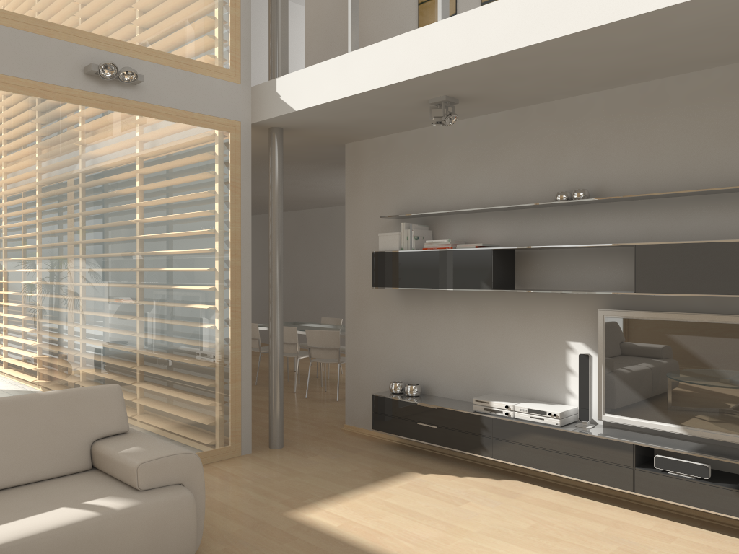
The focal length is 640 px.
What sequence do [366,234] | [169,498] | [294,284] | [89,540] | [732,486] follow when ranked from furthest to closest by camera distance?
[294,284] → [366,234] → [732,486] → [169,498] → [89,540]

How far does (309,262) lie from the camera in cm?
1230

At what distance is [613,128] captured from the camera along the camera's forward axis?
4.23m

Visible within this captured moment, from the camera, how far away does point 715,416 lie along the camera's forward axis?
147 inches

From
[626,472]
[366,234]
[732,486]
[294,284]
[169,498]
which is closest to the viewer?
[169,498]

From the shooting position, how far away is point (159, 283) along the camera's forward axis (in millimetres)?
4673

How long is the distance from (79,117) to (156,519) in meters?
2.70

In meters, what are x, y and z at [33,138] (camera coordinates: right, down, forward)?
(-2.13, -0.88, 4.06)

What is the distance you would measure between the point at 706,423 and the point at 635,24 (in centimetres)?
229

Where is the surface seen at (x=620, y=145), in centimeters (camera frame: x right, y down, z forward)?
(164, -86, 420)

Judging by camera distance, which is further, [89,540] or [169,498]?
[169,498]

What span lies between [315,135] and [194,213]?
1.42 metres

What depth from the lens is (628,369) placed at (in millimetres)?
4081

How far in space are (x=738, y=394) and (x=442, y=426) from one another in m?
2.04

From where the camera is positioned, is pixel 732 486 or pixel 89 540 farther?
pixel 732 486

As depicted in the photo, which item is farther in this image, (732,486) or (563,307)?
(563,307)

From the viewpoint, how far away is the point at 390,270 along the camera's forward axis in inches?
206

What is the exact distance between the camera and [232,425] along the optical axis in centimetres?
512

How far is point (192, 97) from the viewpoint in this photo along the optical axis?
485cm

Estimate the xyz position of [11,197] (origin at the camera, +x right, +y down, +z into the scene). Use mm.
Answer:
(-2220, -495, 3973)

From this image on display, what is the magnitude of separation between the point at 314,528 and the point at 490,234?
2.49 meters

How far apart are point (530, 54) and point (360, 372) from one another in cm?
332

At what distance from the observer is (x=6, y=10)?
12.9 feet
